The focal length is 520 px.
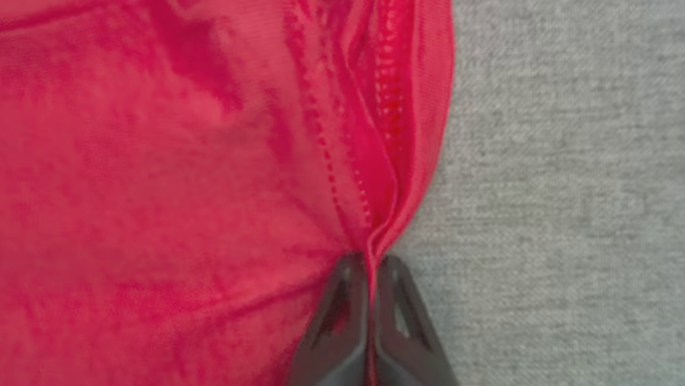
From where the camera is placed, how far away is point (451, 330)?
92 mm

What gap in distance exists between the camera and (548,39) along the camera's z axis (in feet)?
0.306

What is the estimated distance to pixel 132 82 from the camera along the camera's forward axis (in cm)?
9.6

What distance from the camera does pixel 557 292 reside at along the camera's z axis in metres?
0.091

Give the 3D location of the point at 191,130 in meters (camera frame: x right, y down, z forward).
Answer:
(-0.027, -0.011, 0.093)

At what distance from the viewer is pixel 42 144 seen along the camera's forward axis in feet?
0.317

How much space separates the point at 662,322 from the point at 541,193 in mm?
31

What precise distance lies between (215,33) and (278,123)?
20 millimetres

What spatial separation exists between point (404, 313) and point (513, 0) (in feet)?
0.195

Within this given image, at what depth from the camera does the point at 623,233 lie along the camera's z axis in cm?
9.0

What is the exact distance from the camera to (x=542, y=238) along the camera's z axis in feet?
0.299

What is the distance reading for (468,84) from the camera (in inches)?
3.69

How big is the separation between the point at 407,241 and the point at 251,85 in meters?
0.039

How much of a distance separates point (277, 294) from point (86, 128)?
0.154ft

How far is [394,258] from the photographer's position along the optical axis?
0.090 meters

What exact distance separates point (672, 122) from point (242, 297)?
0.083 metres

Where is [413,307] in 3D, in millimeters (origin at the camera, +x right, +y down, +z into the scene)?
(11, 18, 81)

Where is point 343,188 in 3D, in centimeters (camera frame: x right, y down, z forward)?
(0.0, -0.1, 9.1)
